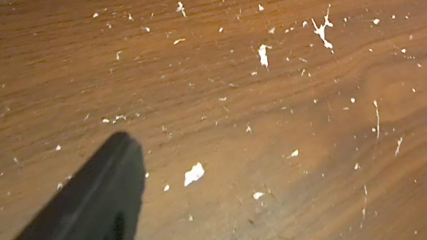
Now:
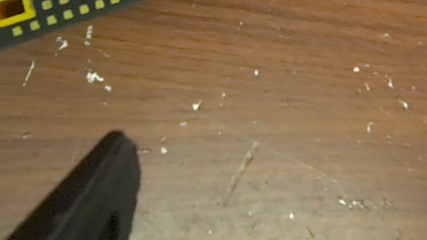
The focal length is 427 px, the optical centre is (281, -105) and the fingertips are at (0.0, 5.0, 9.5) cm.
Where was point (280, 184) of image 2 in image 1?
[41, 127]
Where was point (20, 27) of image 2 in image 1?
out of view
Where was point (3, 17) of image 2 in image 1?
out of view
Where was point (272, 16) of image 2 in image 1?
out of view
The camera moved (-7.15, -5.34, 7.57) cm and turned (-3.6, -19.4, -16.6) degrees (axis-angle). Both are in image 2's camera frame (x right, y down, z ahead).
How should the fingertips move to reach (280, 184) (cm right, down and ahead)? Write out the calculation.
Same point in image 1: (41, 127)
Lens distortion: small
With the camera's turn undone = (41, 127) rotated by (3.6, 19.4, 16.6) degrees = (166, 20)
Shift in y = 20 - 184 = -164 px
Pixels from centre = 20 - (-105) = 125 px
Depth = (focal length × move down - pixels from centre × move ahead) / shift = (427 × (-5.34) - 125 × 7.57) / (-164) = (-2280.18 - 946.25) / (-164) = -3226.43 / (-164) = 19.7 cm
Right of the camera ≈ -0.1 cm
Down from the camera ≈ 12.4 cm
Offset = (right, down, depth) - fingertips = (-0.1, 12.4, 19.7) - (0.0, 5.0, 9.5) = (-0.1, 7.4, 10.2) cm
Would closing now pinch that exact spot? no
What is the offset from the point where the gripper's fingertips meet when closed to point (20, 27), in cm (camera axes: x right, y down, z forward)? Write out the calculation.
Same point in image 1: out of view, so can't triangulate
Estimated depth ≈ 15.2 cm
Right of the camera ≈ -9.3 cm
Down from the camera ≈ 4.3 cm
Offset = (right, down, depth) - fingertips = (-9.3, 4.3, 15.2) - (0.0, 5.0, 9.5) = (-9.3, -0.7, 5.7) cm
Would closing now pinch that exact spot? no
